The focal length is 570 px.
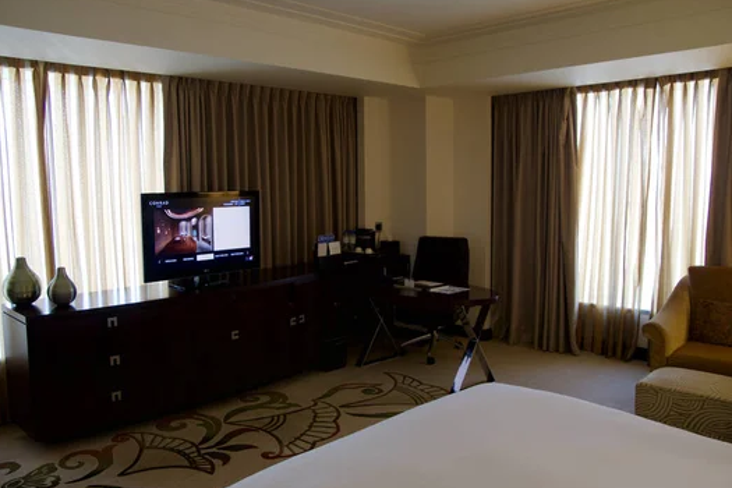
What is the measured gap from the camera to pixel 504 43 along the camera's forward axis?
4590 millimetres

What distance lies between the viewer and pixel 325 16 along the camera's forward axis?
4.14 m

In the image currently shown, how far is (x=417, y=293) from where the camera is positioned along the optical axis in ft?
14.6

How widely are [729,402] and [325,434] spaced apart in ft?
7.38

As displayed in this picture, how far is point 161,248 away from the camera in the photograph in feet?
12.7

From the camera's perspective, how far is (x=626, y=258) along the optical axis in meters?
5.00

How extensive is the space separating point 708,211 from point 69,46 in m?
4.62

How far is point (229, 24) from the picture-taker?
3.77m

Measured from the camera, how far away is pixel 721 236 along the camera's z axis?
4.46 metres

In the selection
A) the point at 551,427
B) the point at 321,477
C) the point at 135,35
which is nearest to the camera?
the point at 321,477

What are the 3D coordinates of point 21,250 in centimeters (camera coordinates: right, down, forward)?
(-230, 4, 375)

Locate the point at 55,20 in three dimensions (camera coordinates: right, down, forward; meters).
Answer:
(-1.68, -1.21, 3.03)

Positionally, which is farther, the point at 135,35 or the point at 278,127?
the point at 278,127

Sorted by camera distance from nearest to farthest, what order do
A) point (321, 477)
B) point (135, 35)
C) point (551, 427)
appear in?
1. point (321, 477)
2. point (551, 427)
3. point (135, 35)

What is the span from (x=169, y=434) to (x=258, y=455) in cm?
67

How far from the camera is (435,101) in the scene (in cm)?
557

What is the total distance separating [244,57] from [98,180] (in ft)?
4.50

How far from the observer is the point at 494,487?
1.78 m

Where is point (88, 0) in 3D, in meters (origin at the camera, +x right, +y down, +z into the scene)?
(-1.55, -1.36, 3.14)

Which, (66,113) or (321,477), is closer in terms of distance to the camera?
(321,477)

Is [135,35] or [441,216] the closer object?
[135,35]

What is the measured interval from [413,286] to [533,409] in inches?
91.7

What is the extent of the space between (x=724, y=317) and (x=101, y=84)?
4672 mm
